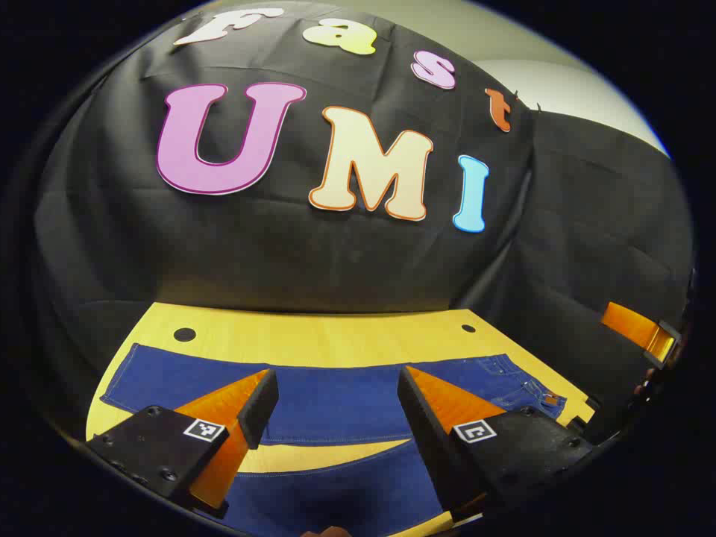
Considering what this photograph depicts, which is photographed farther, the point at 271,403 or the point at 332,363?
the point at 332,363

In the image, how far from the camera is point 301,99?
0.380m

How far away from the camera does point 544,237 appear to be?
0.669 m

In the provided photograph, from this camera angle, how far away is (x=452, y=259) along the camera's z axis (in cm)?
67.4

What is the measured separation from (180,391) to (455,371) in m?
0.602

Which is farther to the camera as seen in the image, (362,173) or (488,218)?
(488,218)

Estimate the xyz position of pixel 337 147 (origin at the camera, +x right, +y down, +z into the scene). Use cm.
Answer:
(-4.0, -29.8, 45.4)

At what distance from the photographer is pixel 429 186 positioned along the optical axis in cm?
57.2

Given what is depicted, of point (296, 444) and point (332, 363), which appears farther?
point (332, 363)

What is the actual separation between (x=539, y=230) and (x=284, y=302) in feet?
2.931

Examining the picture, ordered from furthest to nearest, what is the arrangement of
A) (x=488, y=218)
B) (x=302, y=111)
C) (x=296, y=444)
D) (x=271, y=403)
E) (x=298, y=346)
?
(x=488, y=218)
(x=298, y=346)
(x=302, y=111)
(x=296, y=444)
(x=271, y=403)

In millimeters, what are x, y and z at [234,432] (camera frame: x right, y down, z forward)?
(-48, 75, 65)

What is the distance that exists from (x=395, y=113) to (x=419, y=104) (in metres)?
0.094

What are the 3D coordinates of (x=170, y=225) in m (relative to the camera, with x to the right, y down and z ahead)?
(-0.392, -0.106, 0.381)

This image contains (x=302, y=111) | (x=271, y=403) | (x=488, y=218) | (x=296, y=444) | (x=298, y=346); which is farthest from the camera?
(x=488, y=218)

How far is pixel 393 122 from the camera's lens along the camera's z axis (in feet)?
1.569

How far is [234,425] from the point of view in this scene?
68mm

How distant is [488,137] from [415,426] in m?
0.837

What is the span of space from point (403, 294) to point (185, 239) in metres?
0.575

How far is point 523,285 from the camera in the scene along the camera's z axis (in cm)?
76.2

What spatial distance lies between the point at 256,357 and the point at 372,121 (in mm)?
664

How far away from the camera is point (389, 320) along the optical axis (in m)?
0.702

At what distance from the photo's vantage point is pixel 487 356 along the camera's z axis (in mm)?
568
